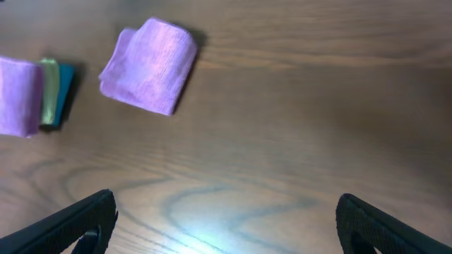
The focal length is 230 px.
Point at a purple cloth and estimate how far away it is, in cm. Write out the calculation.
Position in the image: (143, 75)
Edge pixels: (132, 104), (164, 22)
Apparent size = √((164 − 132)² + (104 − 22)²) = 88 px
Actual size ≈ 14.5 cm
Distance = focal length × actual size / apparent size = 230 × 14.5 / 88 = 37.9 cm
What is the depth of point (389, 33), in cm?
30.7
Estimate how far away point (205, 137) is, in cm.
33.9
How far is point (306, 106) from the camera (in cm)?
31.0
